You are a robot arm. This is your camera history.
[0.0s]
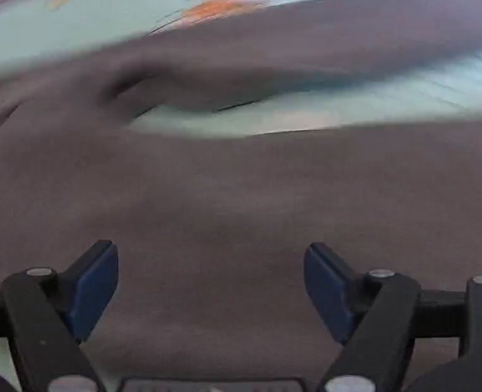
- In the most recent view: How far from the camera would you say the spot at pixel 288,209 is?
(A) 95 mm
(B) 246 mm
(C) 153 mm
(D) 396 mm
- B
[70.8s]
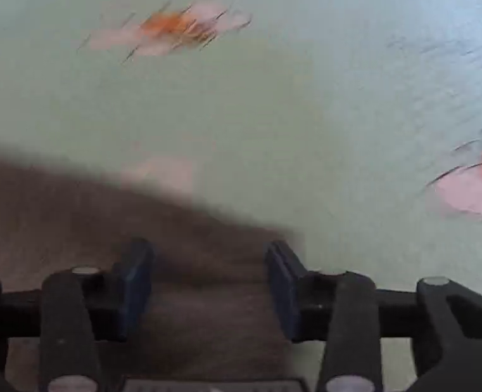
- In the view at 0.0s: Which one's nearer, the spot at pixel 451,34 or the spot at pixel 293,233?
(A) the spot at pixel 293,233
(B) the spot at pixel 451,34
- A
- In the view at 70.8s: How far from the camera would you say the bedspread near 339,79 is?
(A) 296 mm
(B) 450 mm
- B
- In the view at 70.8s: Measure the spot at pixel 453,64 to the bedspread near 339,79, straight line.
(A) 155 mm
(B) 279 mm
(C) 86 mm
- A
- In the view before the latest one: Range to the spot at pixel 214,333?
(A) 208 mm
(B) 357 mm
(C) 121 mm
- A
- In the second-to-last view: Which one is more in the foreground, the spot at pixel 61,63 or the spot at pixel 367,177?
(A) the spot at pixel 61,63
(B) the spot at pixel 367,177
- B
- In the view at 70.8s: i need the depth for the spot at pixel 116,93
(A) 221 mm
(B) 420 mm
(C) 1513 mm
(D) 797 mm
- B
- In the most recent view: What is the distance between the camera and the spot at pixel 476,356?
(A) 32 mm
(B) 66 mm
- B
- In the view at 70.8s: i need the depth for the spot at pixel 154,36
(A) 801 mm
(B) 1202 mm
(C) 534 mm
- C
